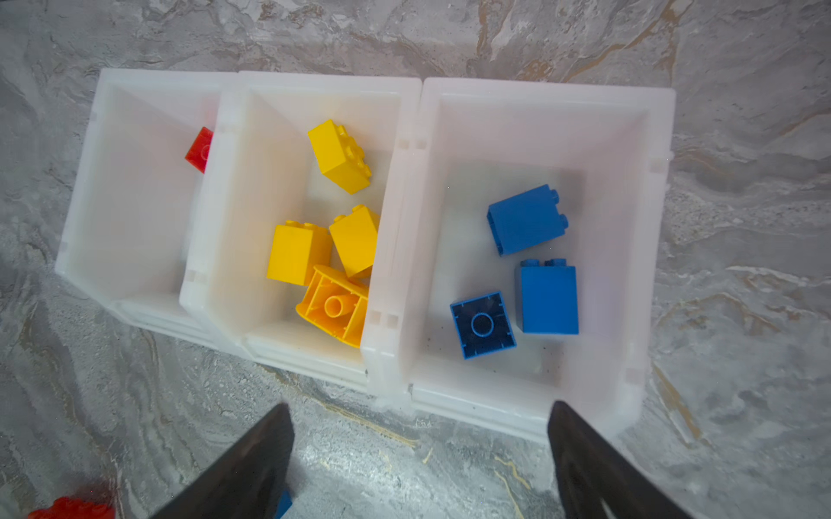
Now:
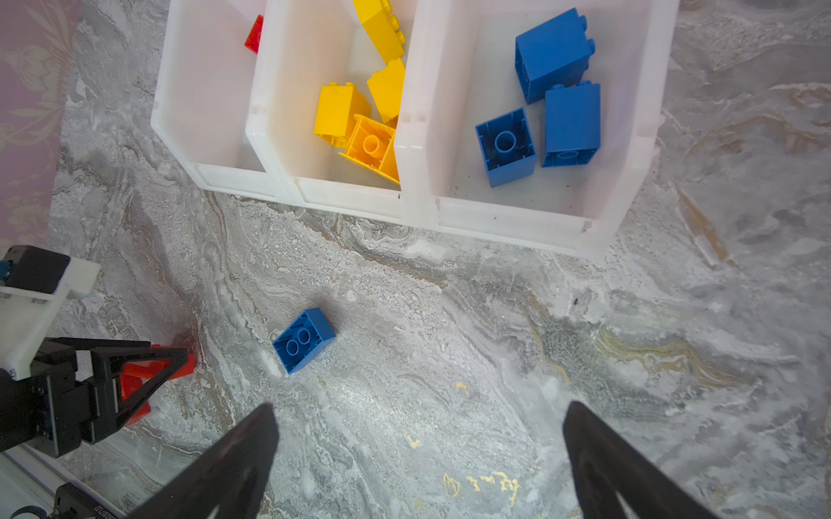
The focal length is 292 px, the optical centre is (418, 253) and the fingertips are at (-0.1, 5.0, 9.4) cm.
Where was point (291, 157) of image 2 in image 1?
[238, 316]
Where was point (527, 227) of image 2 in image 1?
[508, 421]
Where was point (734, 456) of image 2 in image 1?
out of view
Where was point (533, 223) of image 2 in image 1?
[514, 417]
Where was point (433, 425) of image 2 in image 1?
out of view
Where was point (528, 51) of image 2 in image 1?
[502, 225]
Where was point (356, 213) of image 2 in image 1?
[315, 375]
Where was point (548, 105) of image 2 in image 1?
[523, 282]
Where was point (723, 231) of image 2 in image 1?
[695, 408]
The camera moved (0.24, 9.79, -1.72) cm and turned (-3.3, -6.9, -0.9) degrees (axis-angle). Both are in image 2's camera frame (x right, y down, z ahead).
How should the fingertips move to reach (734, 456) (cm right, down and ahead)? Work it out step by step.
Same point in image 1: out of view, so can't triangulate
Depth by eye ≈ 17.8 cm
Right of the camera ≈ 19.3 cm
Down from the camera ≈ 11.6 cm
From the fingertips = (right, down, depth) - fingertips = (19.3, 11.6, 17.8) - (-0.1, 5.0, 9.4) = (19.4, 6.6, 8.4) cm
Would closing now pinch that exact spot? no
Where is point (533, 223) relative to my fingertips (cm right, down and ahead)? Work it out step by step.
Same point in image 1: (514, 417)
Lens distortion: small
With the camera's turn undone = (514, 417) rotated by (3.3, 6.9, 0.9) degrees = (548, 404)
Parallax in y = 404 - 223 = 181 px
Pixels from centre = 404 - 253 = 151 px
Depth = (focal length × move down - pixels from centre × move ahead) / parallax = (292 × 9.79 - 151 × (-1.72)) / 181 = (2858.68 - (-259.72)) / 181 = 3118.4 / 181 = 17.2 cm
Right of the camera ≈ 6.8 cm
Down from the camera ≈ -1.6 cm
From the fingertips = (right, down, depth) - fingertips = (6.8, -1.6, 17.2) - (-0.1, 5.0, 9.4) = (6.9, -6.6, 7.8) cm
Would closing now pinch that exact spot? no
